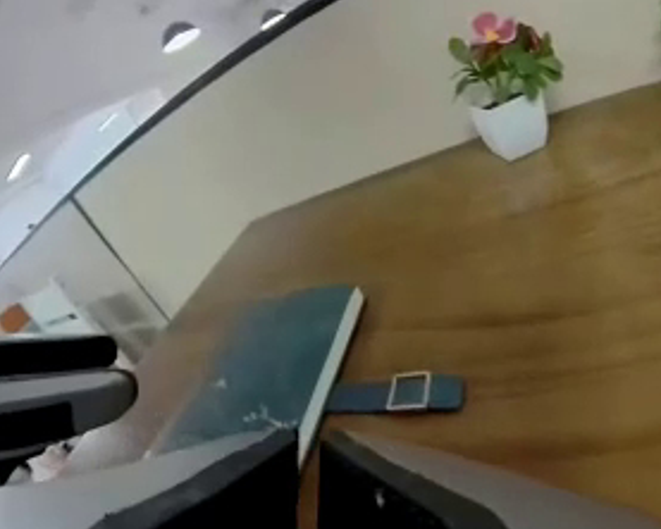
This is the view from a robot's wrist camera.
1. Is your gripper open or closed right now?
Nearly closed
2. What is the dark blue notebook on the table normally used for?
Writing notes
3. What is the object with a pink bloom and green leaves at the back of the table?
It is a small flowering plant in a white pot.
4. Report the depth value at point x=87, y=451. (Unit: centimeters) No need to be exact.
roughly 31 centimetres
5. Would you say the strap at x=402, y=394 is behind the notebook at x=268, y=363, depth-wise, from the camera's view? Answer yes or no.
no
